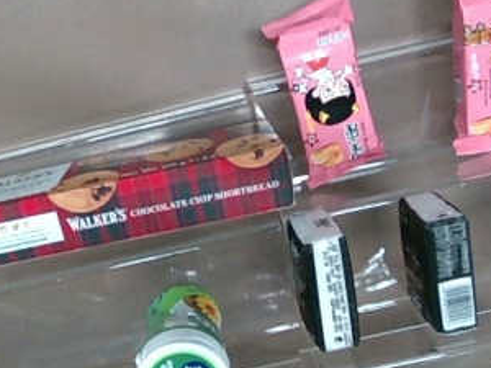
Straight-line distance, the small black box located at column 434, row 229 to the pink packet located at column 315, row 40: 14.3 centimeters.
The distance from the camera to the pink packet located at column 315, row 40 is 41.1 centimeters.
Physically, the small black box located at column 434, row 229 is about 8.6 centimeters in length.
